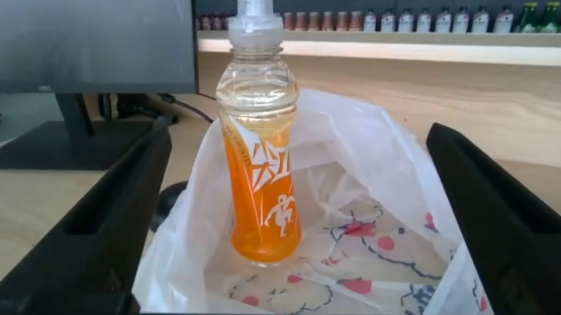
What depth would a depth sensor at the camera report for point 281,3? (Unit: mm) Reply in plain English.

That's 1992 millimetres.

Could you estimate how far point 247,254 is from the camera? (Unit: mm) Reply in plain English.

313 millimetres.

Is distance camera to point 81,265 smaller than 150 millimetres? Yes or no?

Yes

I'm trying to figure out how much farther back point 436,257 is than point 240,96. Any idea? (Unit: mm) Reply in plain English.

That's about 80 millimetres.

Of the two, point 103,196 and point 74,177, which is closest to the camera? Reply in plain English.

Point 103,196 is nearer.

